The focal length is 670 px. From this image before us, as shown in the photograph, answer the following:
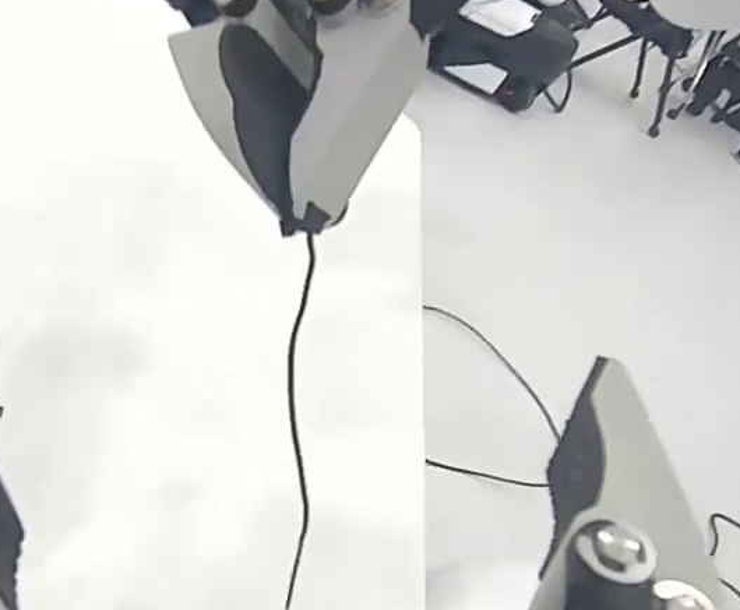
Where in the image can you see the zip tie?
(292, 404)

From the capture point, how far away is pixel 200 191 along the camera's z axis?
1.564 ft

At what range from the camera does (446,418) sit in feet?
4.366

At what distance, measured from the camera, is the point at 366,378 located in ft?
1.398

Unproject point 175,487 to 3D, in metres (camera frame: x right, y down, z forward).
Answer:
(-0.092, 0.088, 0.309)

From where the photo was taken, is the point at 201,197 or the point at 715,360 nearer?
the point at 201,197

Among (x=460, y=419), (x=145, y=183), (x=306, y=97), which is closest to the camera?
(x=306, y=97)

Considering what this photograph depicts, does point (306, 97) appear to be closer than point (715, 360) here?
Yes

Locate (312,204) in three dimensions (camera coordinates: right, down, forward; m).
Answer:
(-0.012, -0.021, 0.142)

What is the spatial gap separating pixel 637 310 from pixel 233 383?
1812mm

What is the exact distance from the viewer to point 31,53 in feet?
1.627

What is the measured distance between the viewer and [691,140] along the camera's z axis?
3.274 m

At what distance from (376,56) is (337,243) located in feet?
1.226

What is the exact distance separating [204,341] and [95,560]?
0.483 ft

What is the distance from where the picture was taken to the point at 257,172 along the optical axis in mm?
136

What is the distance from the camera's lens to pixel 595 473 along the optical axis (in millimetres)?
106

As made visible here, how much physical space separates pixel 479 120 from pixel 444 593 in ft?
6.398

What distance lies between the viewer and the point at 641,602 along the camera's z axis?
0.081m
